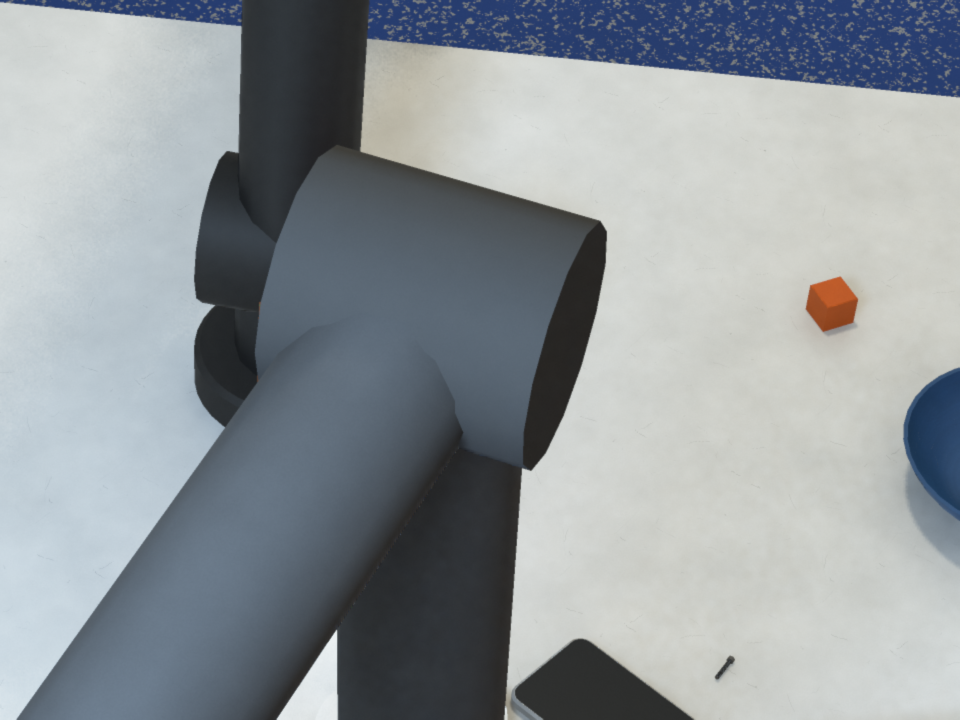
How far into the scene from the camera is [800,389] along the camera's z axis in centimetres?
212.3

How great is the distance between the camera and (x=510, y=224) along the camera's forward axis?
1129mm

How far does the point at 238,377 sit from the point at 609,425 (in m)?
0.255

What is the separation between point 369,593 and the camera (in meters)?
1.259

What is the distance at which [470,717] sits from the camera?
1.328 metres

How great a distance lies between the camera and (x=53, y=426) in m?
2.053

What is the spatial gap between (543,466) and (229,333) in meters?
0.232

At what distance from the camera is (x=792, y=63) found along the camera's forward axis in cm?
369.6

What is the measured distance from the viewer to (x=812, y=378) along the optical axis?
2.131m

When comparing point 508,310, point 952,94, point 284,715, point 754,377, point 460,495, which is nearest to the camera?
point 508,310

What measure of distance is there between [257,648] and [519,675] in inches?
34.50

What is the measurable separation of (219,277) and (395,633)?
2.405 feet

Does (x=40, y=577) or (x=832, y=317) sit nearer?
(x=40, y=577)

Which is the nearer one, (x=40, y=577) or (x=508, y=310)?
(x=508, y=310)

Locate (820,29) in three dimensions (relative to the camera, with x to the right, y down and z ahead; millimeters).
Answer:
(417, -404, 3745)

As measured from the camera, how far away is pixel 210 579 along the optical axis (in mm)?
1066

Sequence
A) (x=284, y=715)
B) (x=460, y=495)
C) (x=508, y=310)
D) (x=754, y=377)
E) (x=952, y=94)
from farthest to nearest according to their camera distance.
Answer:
1. (x=952, y=94)
2. (x=754, y=377)
3. (x=284, y=715)
4. (x=460, y=495)
5. (x=508, y=310)

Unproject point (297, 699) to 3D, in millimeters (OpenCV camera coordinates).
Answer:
(-113, 210, 1892)

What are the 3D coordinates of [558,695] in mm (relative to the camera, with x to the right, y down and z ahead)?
(49, 209, 1910)

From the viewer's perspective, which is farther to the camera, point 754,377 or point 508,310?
point 754,377

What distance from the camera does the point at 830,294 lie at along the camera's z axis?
2155mm

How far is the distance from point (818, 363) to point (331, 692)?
17.88 inches

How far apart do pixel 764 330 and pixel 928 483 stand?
0.616ft
